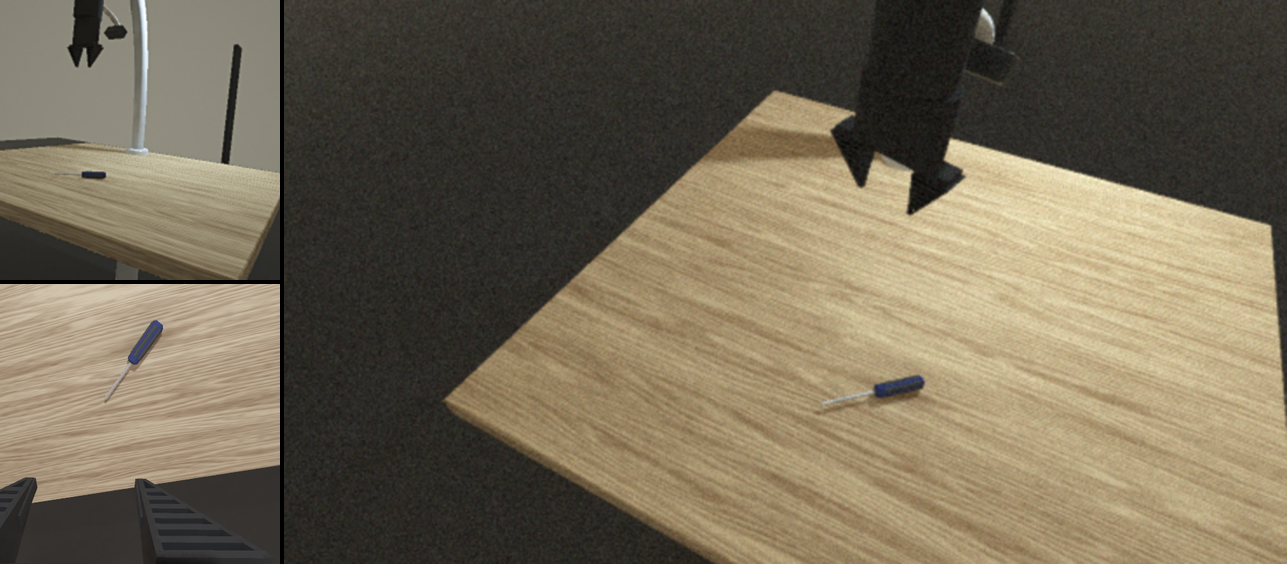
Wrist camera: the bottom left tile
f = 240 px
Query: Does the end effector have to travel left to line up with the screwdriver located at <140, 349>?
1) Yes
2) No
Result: 2
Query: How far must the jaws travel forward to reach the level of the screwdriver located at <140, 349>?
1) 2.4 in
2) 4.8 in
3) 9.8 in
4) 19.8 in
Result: 3
